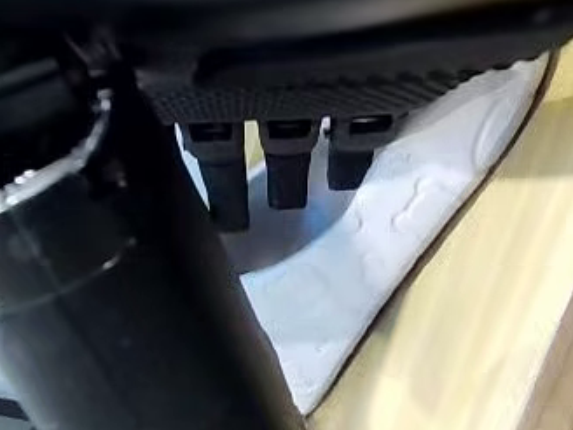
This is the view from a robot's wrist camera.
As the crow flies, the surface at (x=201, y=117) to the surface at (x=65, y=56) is 1.0 inches.
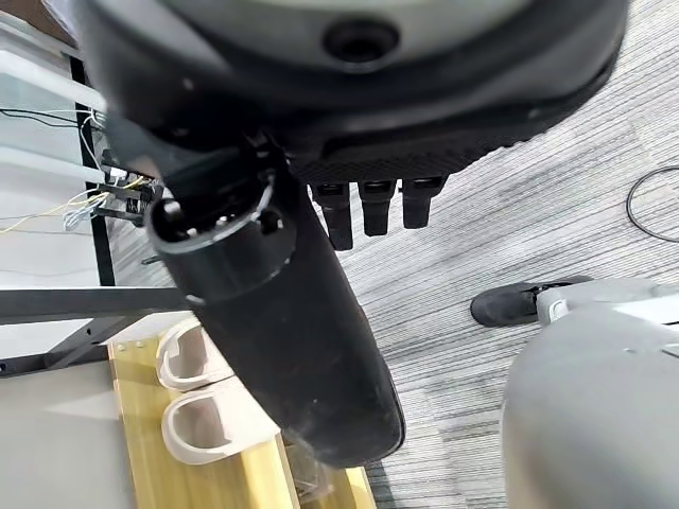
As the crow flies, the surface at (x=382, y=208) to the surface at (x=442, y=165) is 3.1 inches.
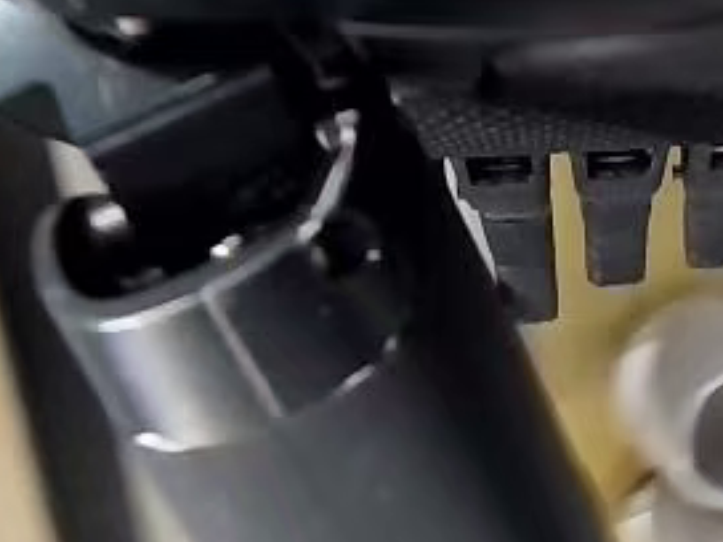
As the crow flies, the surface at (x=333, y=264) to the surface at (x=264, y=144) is 0.4 inches.
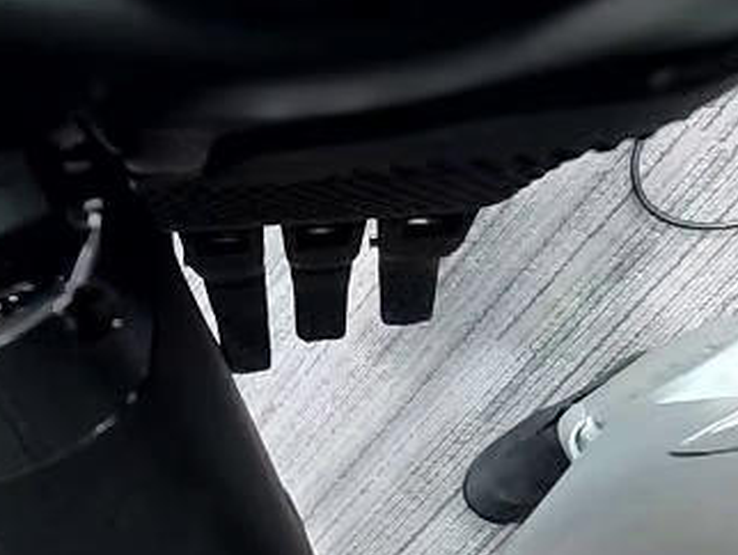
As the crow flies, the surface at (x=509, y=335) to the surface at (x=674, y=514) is 17.8 inches.
